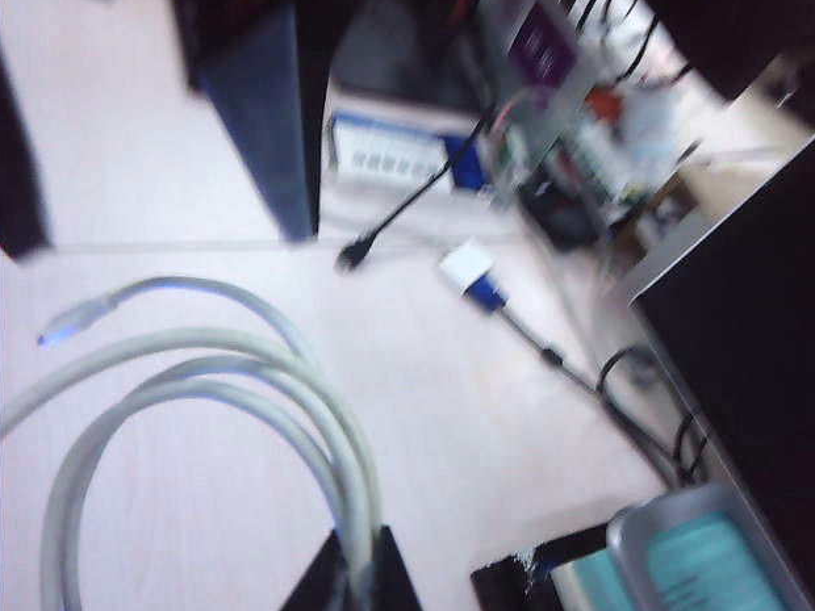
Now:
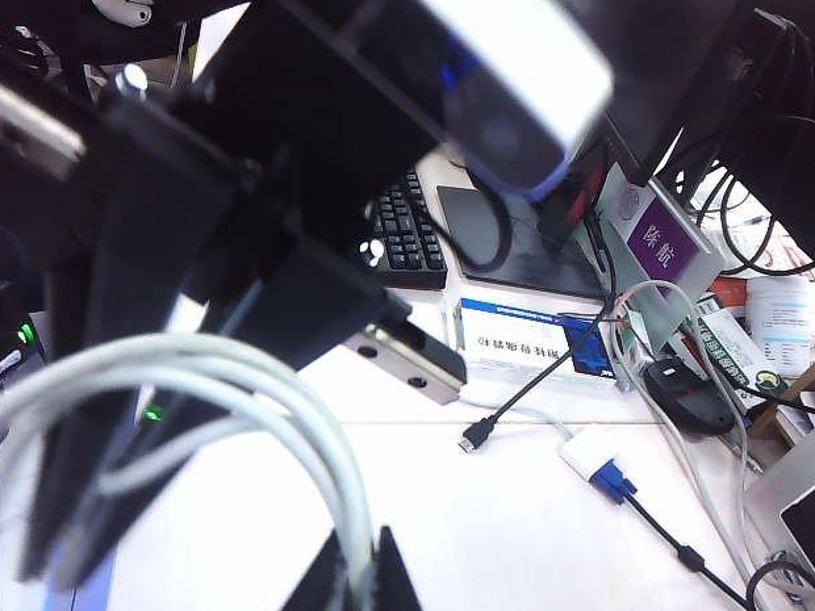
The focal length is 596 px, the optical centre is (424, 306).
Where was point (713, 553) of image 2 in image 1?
[570, 353]
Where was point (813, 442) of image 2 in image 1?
[662, 246]
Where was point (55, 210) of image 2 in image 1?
moved
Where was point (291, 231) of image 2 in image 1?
moved
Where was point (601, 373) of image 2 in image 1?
[479, 187]
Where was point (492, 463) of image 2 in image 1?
[370, 282]
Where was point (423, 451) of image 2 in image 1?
[296, 272]
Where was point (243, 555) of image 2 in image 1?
[100, 384]
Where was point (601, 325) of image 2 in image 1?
[480, 138]
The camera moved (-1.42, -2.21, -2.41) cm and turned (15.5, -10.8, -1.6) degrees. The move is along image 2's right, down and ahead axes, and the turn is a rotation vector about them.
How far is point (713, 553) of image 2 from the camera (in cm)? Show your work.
Match in image 1: (570, 353)
Lens distortion: small
Corrected for the turn = (570, 353) rotated by (-15.5, 10.8, 1.6) degrees = (707, 540)
Disparity in y = 540 - 553 = -13 px
Pixels from centre = 540 - 306 = 234 px
Depth = (focal length * move down - pixels from centre * move ahead) / disparity = (596 * (-2.21) - 234 * (-2.41)) / (-13) = (-1317.16 - (-563.94)) / (-13) = -753.22 / (-13) = 57.9 cm
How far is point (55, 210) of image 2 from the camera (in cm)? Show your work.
Match in image 1: it moved, so can't triangulate
Depth by eye: about 14.2 cm
